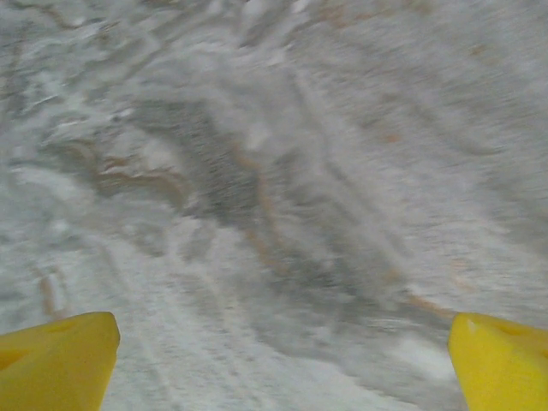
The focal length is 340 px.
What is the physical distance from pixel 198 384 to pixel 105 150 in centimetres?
12.9

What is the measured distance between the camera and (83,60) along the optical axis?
0.612ft

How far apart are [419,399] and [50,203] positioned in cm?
20.9

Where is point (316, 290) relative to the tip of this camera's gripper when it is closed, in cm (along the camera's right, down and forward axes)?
(1.7, 0.6, 6.9)

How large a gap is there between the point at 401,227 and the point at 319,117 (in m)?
0.068

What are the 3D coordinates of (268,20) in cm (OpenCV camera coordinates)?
(-0.5, -9.9, 17.9)

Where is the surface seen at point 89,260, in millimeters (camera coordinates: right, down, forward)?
(-98, 28, 173)

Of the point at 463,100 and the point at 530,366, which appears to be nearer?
the point at 530,366

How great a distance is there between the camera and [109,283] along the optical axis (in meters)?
0.171

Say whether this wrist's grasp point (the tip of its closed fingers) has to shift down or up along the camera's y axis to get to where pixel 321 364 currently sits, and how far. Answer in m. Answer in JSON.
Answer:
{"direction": "down", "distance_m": 0.040}

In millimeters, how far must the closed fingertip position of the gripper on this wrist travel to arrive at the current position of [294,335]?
73

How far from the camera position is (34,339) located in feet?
0.241

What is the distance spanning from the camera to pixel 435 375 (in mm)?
153

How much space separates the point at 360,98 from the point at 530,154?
0.085 m

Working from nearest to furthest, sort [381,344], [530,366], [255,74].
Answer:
[530,366] < [381,344] < [255,74]

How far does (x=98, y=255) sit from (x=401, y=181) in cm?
15.8

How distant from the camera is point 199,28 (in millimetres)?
182

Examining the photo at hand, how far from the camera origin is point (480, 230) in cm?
15.8

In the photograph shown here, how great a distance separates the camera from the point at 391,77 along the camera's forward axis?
0.558 ft

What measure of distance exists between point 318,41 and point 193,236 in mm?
121

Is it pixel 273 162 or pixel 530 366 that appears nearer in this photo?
pixel 530 366

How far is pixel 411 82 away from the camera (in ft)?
0.554

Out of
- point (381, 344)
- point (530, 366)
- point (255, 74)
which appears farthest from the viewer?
point (255, 74)

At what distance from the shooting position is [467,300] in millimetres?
155

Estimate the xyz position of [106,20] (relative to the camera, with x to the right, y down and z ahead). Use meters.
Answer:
(-0.097, -0.105, 0.188)

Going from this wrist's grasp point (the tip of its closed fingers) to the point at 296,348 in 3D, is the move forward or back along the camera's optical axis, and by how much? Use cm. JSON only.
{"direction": "forward", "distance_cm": 6.7}
